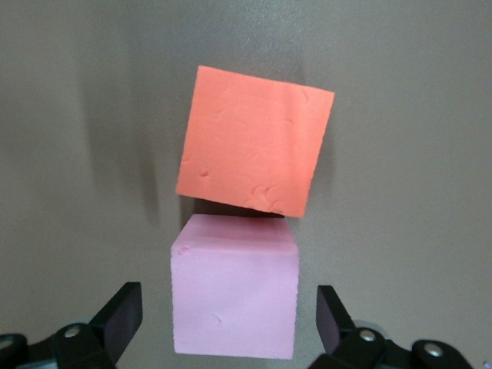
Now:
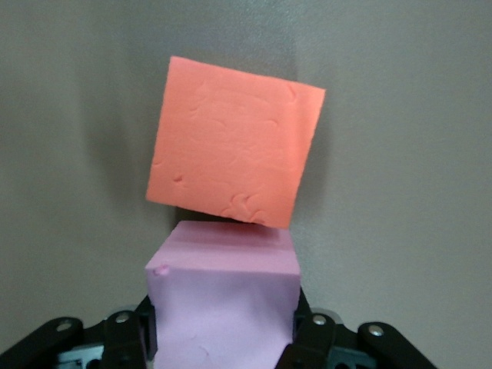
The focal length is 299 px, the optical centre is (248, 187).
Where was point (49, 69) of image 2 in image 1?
[79, 79]
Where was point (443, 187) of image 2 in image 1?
[441, 181]
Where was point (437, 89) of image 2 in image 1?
[433, 91]
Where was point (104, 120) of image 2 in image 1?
[129, 124]
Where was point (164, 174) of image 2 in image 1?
[192, 169]
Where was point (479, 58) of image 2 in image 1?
[470, 63]
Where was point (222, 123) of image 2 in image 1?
[244, 123]
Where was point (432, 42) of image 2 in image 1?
[427, 49]
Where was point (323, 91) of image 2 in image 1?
[332, 94]
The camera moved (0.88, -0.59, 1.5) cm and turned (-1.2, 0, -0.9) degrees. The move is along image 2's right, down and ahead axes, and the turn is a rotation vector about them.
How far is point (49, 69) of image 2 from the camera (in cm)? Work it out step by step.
Same point in image 1: (79, 79)
Lens distortion: small
Corrected for the turn = (79, 79) rotated by (1.2, 0, 0.9) degrees = (79, 69)
Disparity in x = 79 - 49 = 30 px
Pixels from centre = 79 - 248 = -169 px
Depth = (focal length × move right - pixels from centre × move ahead) / disparity = (299 × 0.88 - (-169) × 1.5) / 30 = (263.12 - (-253.5)) / 30 = 516.62 / 30 = 17.2 cm
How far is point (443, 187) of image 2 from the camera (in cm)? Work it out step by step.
Same point in image 1: (441, 181)
Lens distortion: small
Corrected for the turn = (441, 181) rotated by (1.2, 0, 0.9) degrees = (441, 178)
Disparity in y = 178 - 187 = -9 px, too small to triangulate
Depth by eye ≈ 18.3 cm
